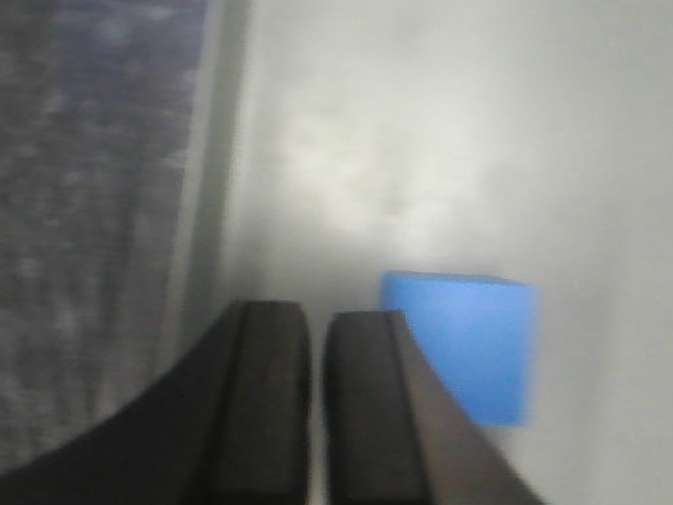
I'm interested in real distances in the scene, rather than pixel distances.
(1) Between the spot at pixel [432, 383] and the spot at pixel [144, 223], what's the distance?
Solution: Roughly 0.132 m
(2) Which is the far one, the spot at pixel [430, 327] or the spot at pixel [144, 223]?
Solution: The spot at pixel [144, 223]
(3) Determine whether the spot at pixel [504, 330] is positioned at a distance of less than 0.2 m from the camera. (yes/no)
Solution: Yes
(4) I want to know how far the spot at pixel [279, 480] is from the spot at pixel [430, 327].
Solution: Roughly 0.101 m
